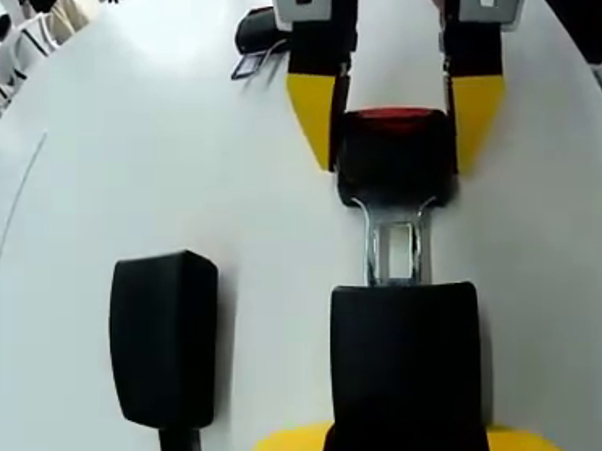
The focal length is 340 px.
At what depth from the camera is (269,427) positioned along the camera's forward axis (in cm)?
12.4

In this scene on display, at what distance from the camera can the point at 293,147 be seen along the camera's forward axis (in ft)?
0.596

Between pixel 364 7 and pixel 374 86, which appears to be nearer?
pixel 374 86

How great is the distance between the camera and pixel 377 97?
18.4 centimetres

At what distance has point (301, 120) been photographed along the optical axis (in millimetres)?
145

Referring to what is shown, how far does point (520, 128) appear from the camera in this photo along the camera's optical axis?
0.496ft

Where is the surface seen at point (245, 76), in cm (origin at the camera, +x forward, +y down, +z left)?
(22.5, -10.3, 4.5)

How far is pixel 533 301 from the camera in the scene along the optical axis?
0.373ft

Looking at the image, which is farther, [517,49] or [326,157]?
[517,49]

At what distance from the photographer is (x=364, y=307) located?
0.100 metres

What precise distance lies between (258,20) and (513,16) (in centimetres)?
17.9

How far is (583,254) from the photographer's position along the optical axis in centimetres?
11.4

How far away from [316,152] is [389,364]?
0.326 ft

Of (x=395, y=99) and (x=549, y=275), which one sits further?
(x=395, y=99)

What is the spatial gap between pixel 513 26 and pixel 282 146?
0.420 feet

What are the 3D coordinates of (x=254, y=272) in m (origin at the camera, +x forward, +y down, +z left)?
(0.156, 0.021, 0.022)

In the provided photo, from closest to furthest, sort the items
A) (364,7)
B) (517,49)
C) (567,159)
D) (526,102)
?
(567,159), (526,102), (517,49), (364,7)

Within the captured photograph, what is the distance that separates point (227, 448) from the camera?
0.125 metres

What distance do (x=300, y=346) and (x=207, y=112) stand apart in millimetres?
164

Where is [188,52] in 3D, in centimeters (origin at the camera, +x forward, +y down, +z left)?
(27.5, -15.5, 11.2)

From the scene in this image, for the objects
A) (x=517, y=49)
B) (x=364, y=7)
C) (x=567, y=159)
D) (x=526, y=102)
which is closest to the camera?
(x=567, y=159)

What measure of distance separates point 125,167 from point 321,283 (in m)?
0.173

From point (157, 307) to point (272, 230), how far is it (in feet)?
0.211
